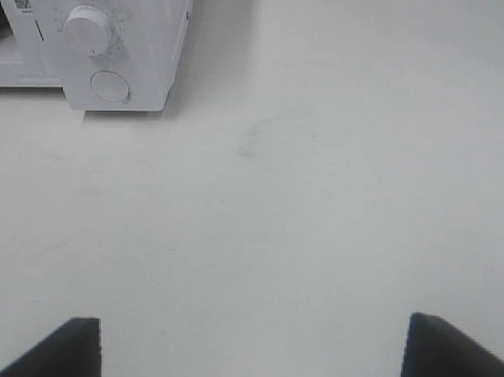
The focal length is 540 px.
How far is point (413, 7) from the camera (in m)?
0.657
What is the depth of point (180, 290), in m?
0.400
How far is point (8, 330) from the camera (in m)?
0.382
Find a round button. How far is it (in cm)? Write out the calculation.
Pixel: (89, 28)
Opposite edges: (72, 48), (105, 14)
Apparent size = √((105 − 72)² + (48 − 14)²) = 47 px
Physical size ≈ 4.0 cm
Distance = focal length × physical size ÷ apparent size = 540 × 4.0 ÷ 47 = 46.0 cm
